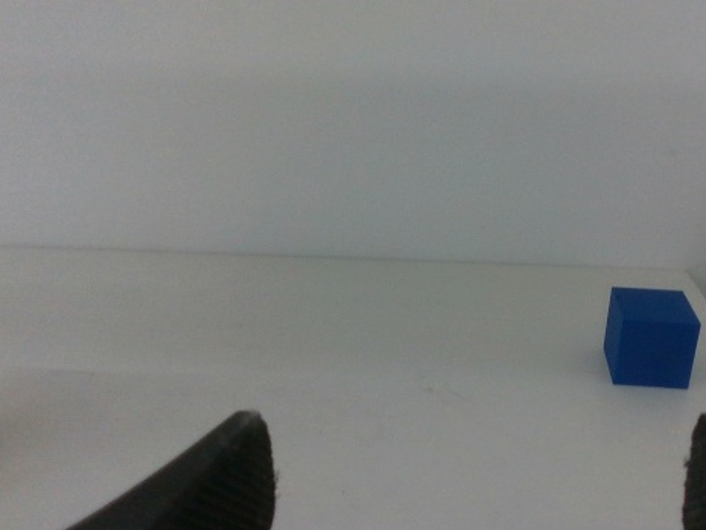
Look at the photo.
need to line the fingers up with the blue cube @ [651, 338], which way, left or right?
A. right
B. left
A
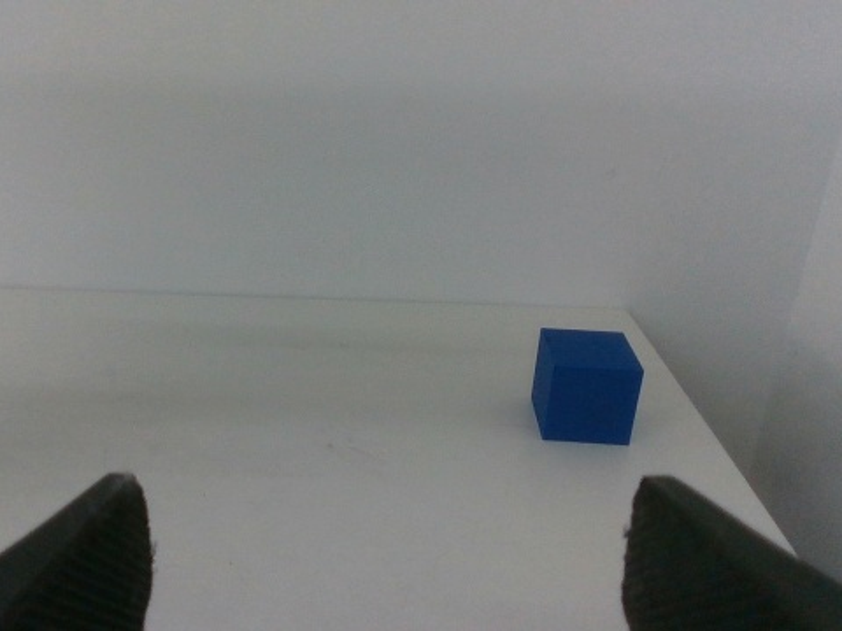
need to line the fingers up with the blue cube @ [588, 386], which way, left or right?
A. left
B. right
B
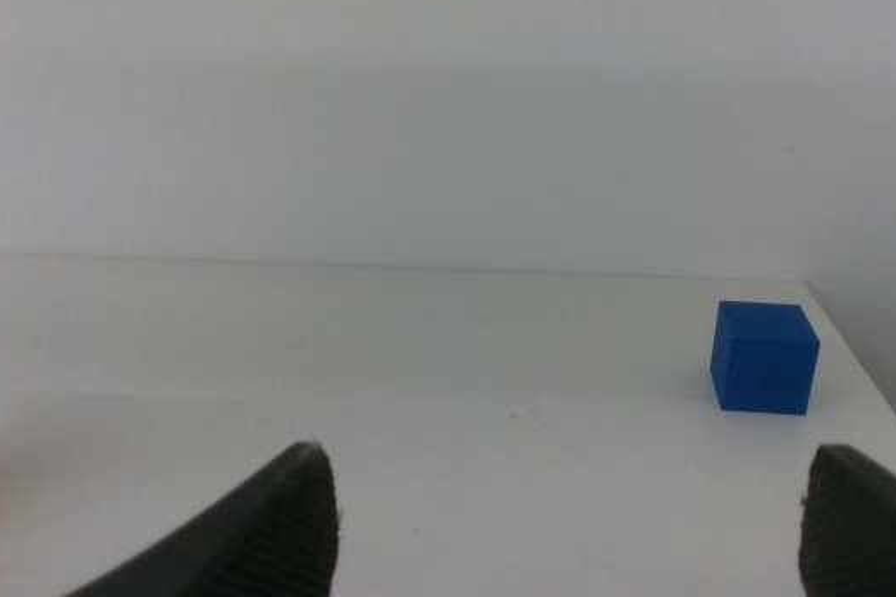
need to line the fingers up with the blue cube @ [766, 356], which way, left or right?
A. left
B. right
B
